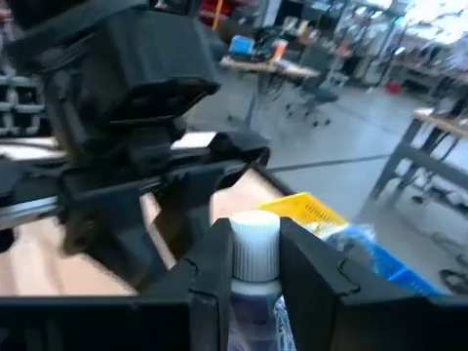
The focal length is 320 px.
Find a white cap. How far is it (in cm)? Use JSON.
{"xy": [254, 224], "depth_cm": 9.4}
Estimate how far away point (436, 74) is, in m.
4.947
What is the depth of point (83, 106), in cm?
15.4
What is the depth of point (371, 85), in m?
5.523
